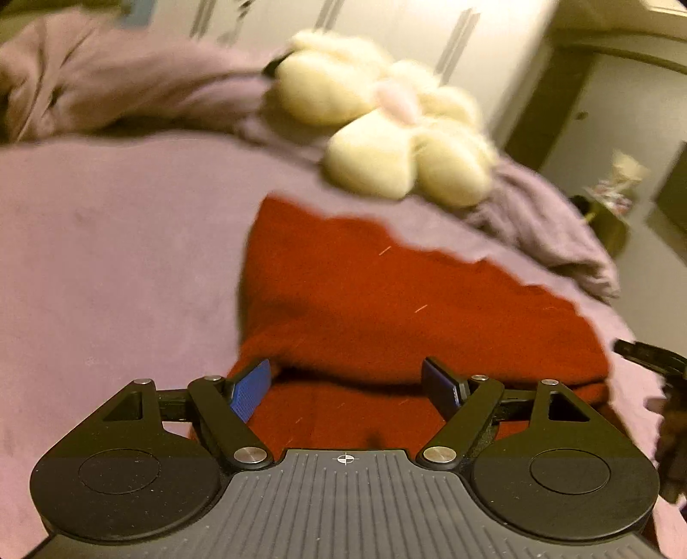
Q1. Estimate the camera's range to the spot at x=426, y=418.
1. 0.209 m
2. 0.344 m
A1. 1

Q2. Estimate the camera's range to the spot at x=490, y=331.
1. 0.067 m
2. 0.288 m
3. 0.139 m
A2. 2

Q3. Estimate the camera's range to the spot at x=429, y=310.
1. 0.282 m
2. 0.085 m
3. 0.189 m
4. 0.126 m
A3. 1

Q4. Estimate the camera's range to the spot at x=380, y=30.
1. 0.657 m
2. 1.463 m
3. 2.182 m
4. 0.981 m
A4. 2

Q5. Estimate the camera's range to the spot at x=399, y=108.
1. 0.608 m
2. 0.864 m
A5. 1

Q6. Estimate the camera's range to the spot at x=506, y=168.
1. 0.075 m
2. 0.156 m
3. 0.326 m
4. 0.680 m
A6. 4

